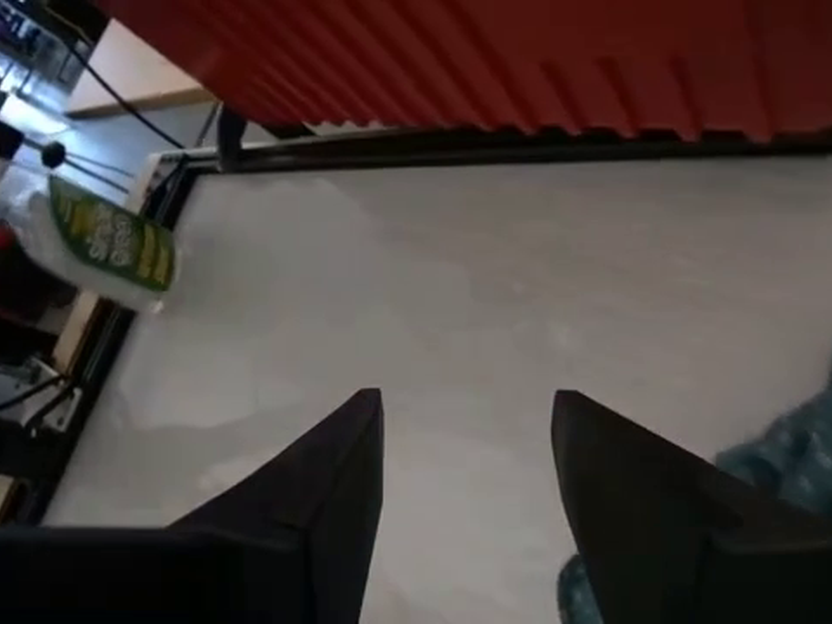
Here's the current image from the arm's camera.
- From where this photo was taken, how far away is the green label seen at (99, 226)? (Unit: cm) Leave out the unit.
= 51.5
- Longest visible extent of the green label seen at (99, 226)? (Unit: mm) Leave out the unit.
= 122
